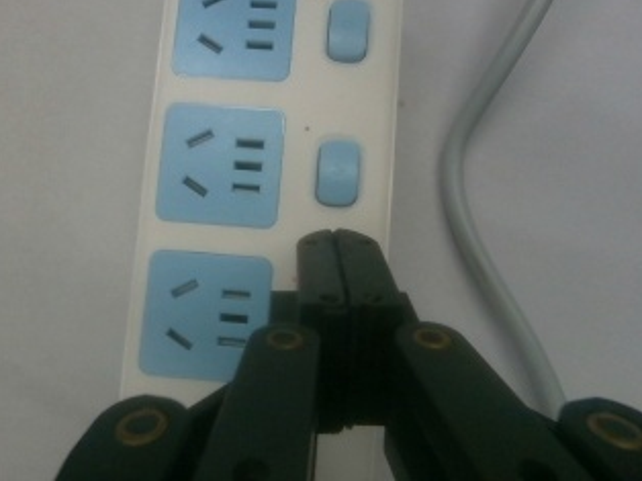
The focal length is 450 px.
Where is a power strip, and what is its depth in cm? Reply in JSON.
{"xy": [268, 168], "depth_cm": 12.5}
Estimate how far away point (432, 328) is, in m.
0.074
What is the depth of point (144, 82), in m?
0.158
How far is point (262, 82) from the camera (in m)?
0.128
